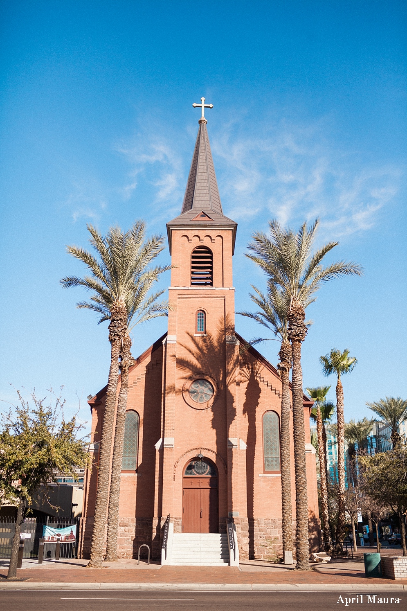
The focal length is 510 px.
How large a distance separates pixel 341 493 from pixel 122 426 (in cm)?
1354

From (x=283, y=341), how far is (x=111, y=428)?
31.0ft

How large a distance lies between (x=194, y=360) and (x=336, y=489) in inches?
681

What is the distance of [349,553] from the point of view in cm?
3175

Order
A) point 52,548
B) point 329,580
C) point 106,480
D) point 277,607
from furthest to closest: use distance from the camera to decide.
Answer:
point 52,548
point 106,480
point 329,580
point 277,607

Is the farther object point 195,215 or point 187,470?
point 195,215

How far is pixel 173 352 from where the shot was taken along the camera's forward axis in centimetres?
2686

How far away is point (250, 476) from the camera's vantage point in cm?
2614

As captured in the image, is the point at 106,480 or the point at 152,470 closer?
the point at 106,480

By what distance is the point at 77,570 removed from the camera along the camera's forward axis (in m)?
19.3

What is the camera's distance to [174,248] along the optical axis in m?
29.8

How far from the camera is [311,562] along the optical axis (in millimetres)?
23656

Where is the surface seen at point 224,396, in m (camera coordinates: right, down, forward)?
(1.10, 4.72, 26.45)

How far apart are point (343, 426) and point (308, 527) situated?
6408 millimetres

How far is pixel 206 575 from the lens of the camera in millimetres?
17688

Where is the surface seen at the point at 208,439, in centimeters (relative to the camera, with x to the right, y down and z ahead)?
(27, 673, 2569)

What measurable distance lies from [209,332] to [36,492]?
475 inches

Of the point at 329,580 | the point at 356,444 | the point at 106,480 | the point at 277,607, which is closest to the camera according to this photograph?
the point at 277,607

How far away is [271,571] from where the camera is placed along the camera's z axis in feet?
64.3

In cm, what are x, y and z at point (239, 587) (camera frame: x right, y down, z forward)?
(108, 841, 1529)

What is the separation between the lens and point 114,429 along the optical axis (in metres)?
24.8

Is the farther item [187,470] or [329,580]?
[187,470]

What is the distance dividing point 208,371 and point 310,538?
975 centimetres
